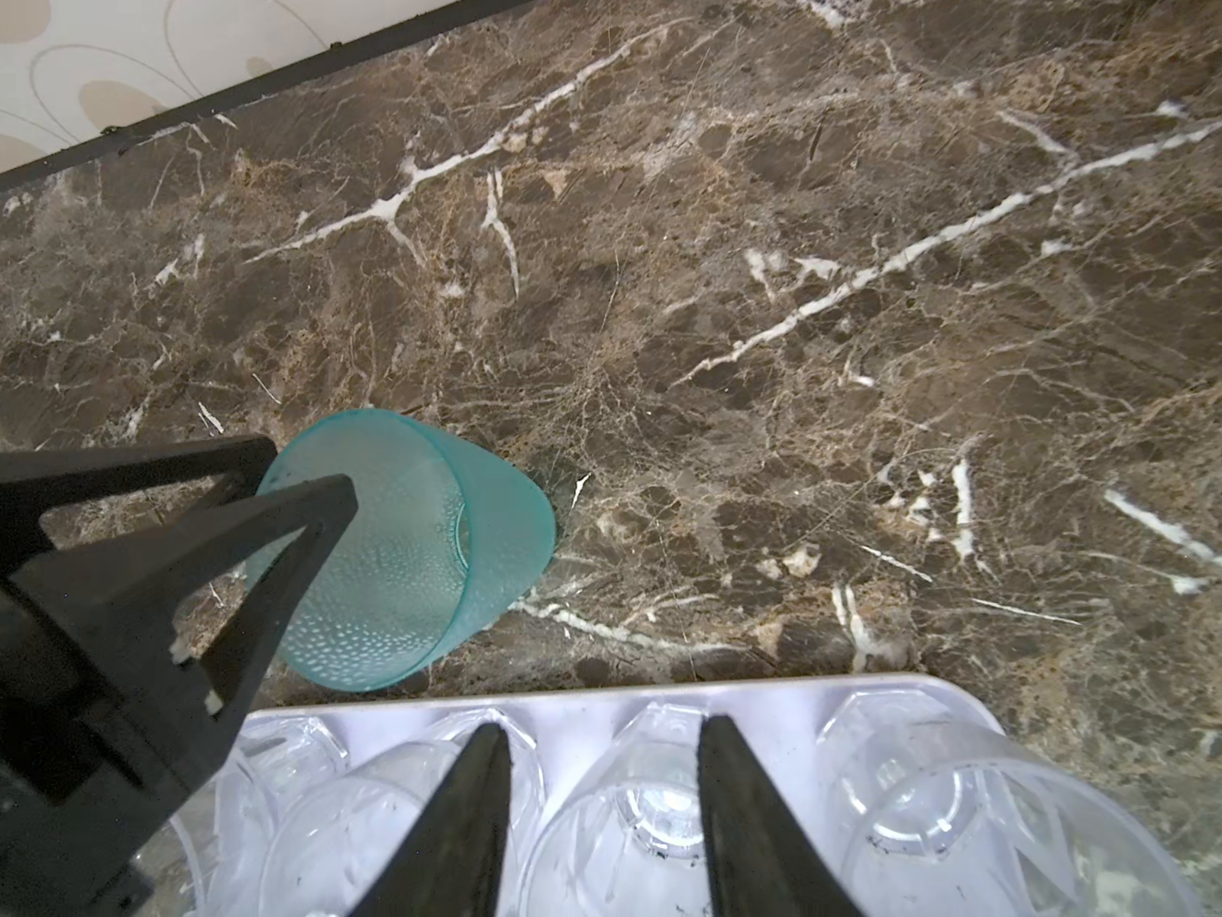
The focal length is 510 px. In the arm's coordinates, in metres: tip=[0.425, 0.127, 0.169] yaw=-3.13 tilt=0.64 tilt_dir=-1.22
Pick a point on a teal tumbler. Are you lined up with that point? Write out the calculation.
Teal tumbler: pixel (445, 549)
Spot straight below the gripper: (677, 613)
Error right in the picture ≈ -0.057 m
Error up in the picture ≈ 0.032 m
Picture right, in the arm's axes = (cos(yaw), sin(yaw)) = (cos(-3.13), sin(-3.13)) = (-1.000, -0.012)
Picture up, in the arm's axes = (-sin(yaw), cos(yaw)) = (0.012, -1.000)
Move = error right * picture right + error up * picture up = -0.057 * (-1.000, -0.012) + 0.032 * (0.012, -1.000) = (0.057, -0.031) m
Goal = tip + move = (0.425, 0.127) + (0.057, -0.031) = (0.482, 0.096) m
Length of the move = sqrt(0.057^2 + (-0.031)^2) = 0.065 m
Lined up (within 0.02 m)? 0.065 >= 0.02, so no
